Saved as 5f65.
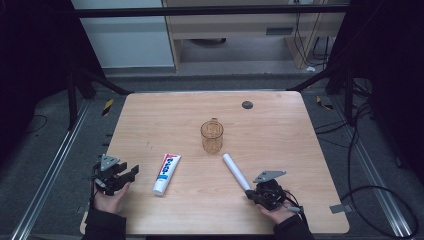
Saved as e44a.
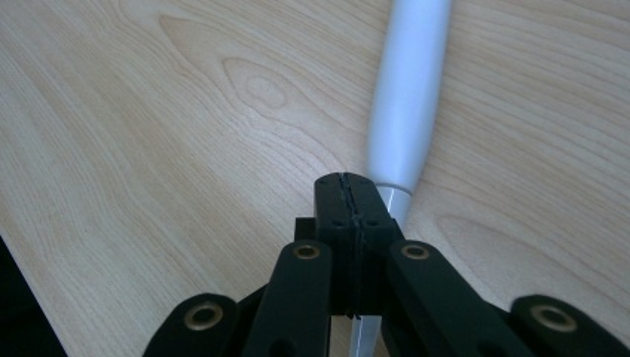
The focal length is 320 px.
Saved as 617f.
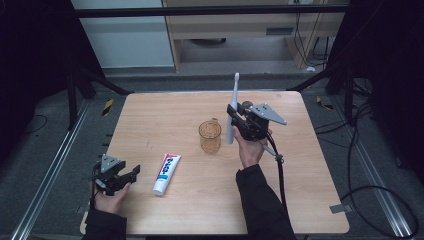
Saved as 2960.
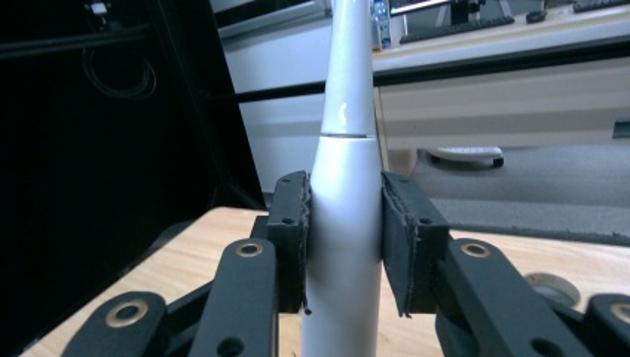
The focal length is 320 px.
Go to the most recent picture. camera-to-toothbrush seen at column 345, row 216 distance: 9.2 centimeters
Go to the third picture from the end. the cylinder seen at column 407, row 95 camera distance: 12.9 centimeters
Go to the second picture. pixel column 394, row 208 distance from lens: 11.0 centimeters
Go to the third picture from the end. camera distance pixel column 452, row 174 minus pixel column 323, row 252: 5.6 centimeters
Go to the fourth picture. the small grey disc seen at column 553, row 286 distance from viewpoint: 32.2 centimeters
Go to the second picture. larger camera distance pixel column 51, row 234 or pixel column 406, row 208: pixel column 51, row 234
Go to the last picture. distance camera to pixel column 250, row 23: 144.8 centimeters
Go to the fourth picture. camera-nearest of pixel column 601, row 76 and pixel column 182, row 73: pixel column 601, row 76
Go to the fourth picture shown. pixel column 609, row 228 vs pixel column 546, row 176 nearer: pixel column 609, row 228
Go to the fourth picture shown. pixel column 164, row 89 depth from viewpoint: 141.6 centimeters
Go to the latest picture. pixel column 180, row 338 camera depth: 6.2 centimeters
